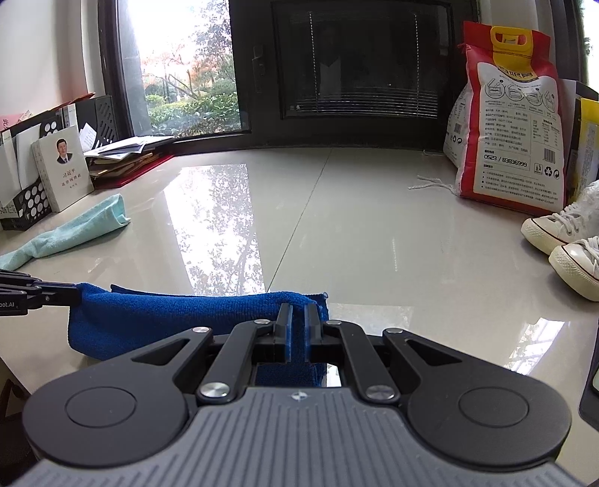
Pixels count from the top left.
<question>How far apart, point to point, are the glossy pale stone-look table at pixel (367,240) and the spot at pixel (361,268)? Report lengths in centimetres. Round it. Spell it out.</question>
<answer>six centimetres</answer>
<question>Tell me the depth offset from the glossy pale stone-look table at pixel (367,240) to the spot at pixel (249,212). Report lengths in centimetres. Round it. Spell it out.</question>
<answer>ten centimetres</answer>
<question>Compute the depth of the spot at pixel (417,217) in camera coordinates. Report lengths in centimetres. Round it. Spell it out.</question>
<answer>forty-two centimetres</answer>
